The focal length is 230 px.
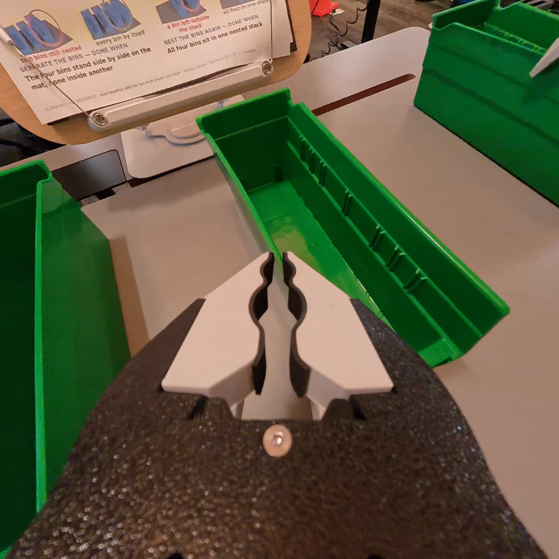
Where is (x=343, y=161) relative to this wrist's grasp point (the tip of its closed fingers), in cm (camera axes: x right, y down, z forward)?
(5.5, -8.7, 4.9)

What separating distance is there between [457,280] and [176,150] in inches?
16.42

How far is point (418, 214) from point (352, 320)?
26.4 centimetres

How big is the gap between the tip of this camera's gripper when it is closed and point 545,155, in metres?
0.343

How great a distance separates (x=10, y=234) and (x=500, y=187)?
0.575m

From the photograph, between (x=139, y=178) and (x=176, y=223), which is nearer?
(x=176, y=223)

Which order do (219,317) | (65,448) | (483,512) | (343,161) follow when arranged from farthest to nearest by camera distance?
(343,161) → (65,448) → (219,317) → (483,512)

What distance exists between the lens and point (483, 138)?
0.314 meters

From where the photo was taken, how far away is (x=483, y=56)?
27.5 cm

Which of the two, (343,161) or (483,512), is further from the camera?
(343,161)

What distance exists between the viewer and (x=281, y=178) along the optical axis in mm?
319

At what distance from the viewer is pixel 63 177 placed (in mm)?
372

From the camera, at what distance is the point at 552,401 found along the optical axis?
189mm

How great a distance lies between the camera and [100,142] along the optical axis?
0.410m

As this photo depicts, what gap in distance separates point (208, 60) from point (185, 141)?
0.148 meters

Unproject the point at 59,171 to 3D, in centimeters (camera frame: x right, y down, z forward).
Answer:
(-35.6, -17.5, 38.0)

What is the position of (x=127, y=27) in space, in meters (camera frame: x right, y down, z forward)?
(-0.147, -0.244, 0.227)

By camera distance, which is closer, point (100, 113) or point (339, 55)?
point (100, 113)

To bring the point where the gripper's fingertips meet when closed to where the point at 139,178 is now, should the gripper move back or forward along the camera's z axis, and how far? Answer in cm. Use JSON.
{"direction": "forward", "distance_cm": 20.1}

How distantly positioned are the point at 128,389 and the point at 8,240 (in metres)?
0.328

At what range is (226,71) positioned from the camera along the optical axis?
0.864ft

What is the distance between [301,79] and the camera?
45.9cm

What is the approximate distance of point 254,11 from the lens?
0.252m

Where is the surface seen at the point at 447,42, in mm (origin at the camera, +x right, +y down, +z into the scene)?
(216, -306, 302)

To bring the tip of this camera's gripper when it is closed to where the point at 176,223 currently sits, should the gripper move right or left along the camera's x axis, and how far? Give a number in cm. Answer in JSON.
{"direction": "left", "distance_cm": 13.6}

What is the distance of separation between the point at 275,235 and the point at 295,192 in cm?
7.4

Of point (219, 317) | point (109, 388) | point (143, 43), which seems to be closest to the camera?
point (109, 388)
